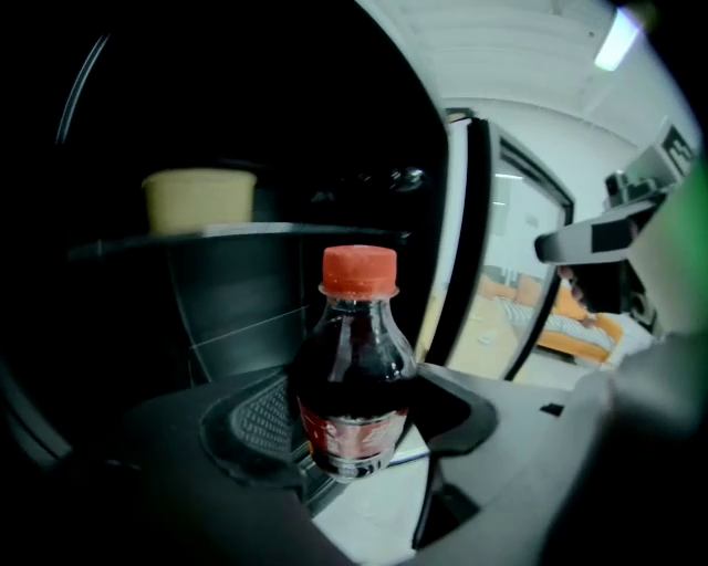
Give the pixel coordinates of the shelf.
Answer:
(232, 230)

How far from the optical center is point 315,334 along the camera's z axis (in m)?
0.095

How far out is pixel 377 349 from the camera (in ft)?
0.272

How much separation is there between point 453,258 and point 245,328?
0.463 metres

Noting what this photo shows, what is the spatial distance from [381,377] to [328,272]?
6.1cm

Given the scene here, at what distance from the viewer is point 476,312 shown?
957 mm

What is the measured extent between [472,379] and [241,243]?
41.1cm

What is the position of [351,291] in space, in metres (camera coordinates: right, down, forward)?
(-0.001, 0.004, 0.081)

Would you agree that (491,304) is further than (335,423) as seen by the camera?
Yes

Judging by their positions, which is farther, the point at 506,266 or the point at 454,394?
the point at 506,266

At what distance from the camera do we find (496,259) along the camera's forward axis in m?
1.598

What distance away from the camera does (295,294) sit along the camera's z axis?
44.0cm

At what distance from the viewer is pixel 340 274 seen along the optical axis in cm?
8.2

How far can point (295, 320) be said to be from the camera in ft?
1.499

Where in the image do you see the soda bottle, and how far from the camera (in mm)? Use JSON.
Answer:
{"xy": [355, 364], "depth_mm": 79}

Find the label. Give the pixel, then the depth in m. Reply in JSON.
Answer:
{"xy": [347, 430], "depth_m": 0.077}

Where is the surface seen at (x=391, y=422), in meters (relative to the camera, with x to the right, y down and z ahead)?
(0.023, 0.085, 0.082)

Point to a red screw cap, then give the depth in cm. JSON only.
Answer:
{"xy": [360, 270], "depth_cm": 8.0}

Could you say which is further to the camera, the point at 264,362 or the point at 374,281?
the point at 264,362

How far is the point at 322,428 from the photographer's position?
0.269 feet

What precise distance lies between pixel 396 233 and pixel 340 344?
0.201 metres
